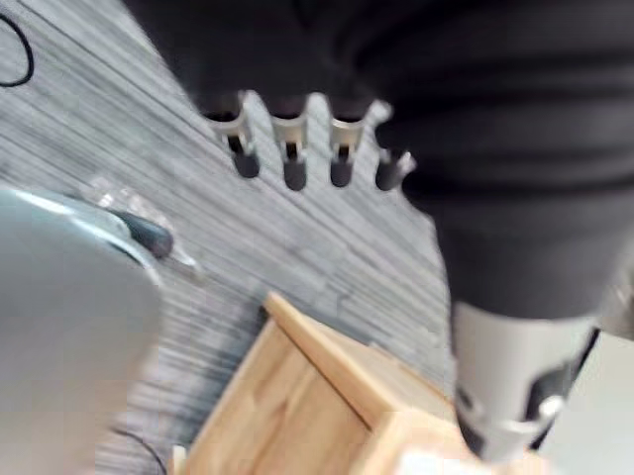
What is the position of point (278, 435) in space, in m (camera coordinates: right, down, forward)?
(-0.063, 0.264, 0.410)

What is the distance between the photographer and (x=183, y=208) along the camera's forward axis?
53.6cm

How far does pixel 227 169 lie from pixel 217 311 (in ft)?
0.90

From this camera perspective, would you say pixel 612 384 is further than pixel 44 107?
Yes

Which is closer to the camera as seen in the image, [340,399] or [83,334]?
[83,334]

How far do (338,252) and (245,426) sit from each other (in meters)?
0.39

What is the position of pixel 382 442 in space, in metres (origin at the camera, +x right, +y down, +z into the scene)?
(0.056, 0.191, 0.286)

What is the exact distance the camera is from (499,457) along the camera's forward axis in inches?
2.99

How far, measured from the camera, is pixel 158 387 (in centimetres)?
56.1

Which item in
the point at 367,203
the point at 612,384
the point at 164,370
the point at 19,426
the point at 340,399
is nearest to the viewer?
the point at 19,426

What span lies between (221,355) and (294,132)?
578 millimetres

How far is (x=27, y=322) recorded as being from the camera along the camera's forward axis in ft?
0.37

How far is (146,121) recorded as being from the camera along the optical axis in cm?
49.0

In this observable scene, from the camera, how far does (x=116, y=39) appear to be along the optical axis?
45.7 centimetres

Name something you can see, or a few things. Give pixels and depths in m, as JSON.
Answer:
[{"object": "stand", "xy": [317, 396], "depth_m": 0.391}]

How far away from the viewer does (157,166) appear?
50.7cm

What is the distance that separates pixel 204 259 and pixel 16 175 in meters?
0.29

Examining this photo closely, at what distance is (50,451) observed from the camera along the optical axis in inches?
5.42
